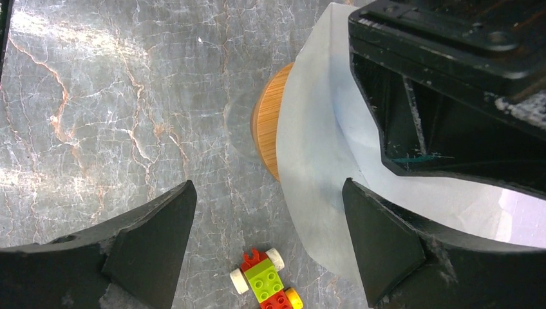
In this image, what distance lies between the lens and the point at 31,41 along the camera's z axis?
0.823 feet

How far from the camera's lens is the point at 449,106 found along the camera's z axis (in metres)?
0.09

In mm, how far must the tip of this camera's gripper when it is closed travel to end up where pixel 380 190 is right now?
63

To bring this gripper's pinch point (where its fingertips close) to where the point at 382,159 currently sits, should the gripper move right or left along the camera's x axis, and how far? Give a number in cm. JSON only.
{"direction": "right", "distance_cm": 5.7}

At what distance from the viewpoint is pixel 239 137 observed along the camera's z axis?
32.5cm

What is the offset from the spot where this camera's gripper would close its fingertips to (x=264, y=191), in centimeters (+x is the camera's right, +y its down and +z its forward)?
(-0.7, 2.8, 19.3)

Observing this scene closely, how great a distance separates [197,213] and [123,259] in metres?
0.25

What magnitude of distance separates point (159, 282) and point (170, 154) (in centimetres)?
21.6

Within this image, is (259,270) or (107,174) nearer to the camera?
(107,174)

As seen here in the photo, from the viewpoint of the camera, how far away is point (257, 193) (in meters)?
0.34

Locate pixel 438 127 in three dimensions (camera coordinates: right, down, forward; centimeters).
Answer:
(5.8, -1.0, 9.6)

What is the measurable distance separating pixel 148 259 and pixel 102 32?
10.45 inches

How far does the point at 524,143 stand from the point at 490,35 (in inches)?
1.22

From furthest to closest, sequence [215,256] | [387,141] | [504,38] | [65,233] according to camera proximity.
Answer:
[215,256] → [65,233] → [387,141] → [504,38]

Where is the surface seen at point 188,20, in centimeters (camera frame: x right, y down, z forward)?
(-8.9, -14.4, 29.4)

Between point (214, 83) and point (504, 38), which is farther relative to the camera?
point (214, 83)

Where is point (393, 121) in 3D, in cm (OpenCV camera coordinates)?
(5.1, -1.4, 11.5)

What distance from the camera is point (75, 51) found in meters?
0.26

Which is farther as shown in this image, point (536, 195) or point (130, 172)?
point (130, 172)

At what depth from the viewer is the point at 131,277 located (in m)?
0.08

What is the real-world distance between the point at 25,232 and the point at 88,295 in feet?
0.91

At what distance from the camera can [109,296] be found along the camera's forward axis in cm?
7.1

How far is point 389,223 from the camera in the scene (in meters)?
0.09

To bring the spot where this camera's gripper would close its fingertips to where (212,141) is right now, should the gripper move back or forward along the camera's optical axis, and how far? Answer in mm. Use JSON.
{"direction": "forward", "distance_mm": 166}

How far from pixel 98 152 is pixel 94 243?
246 millimetres

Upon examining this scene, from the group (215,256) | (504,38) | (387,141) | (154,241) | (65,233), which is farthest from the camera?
(215,256)

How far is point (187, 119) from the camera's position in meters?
0.30
